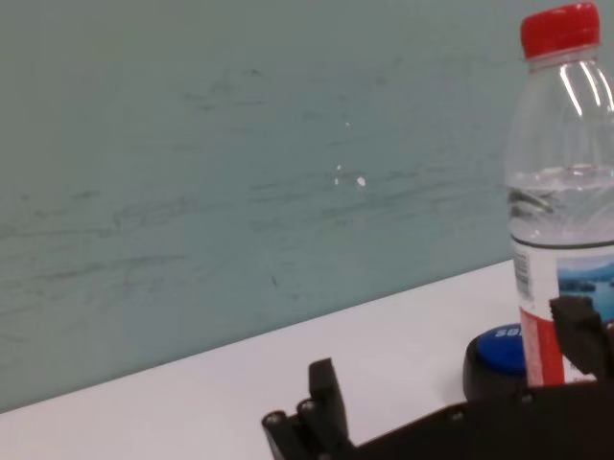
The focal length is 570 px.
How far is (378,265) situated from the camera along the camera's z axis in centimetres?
59.2

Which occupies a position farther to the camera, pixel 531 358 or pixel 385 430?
pixel 385 430

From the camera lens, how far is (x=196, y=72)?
19.36 inches

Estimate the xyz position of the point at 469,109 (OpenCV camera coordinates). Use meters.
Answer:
(0.161, -0.136, 0.600)

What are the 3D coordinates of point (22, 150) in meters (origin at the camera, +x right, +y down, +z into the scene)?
(-0.227, -0.070, 0.454)

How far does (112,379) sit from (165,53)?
11.21 inches

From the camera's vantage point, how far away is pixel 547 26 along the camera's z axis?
0.247 metres

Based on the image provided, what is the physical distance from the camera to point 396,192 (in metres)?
0.585

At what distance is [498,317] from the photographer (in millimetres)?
503

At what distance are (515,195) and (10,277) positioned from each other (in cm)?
39.5

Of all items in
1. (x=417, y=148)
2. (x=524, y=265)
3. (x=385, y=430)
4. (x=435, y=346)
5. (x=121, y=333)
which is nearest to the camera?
(x=524, y=265)

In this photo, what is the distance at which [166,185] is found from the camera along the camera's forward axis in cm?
50.0

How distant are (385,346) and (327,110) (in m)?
0.224

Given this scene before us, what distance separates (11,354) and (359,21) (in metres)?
0.418

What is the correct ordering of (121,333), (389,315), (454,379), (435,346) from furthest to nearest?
(389,315)
(121,333)
(435,346)
(454,379)

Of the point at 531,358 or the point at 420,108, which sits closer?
the point at 531,358

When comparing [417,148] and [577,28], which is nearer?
[577,28]

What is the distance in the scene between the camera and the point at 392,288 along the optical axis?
604mm

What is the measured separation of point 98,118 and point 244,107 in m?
0.122

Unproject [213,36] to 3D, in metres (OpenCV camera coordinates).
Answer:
(-0.085, -0.173, 0.491)

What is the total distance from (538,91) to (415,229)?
1.137 feet

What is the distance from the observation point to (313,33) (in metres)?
0.523

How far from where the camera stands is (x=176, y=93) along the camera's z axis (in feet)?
1.603
